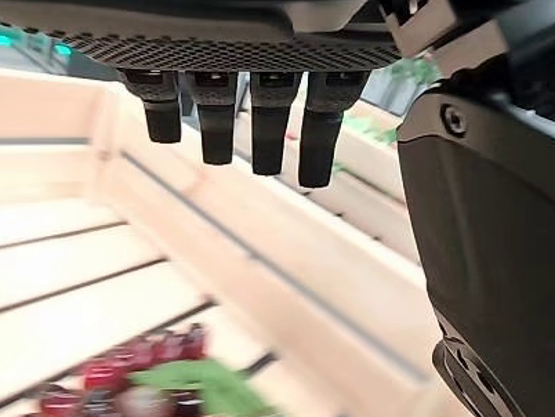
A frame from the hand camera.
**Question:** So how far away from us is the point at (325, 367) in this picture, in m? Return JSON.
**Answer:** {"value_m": 0.303}

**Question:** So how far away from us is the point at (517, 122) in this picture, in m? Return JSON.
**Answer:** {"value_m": 0.057}

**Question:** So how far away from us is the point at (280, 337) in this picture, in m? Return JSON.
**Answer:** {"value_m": 0.320}

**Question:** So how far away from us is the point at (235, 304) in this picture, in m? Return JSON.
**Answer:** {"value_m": 0.340}

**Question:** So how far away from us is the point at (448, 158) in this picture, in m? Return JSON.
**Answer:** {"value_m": 0.069}

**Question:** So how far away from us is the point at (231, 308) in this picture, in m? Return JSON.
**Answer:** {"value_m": 0.338}

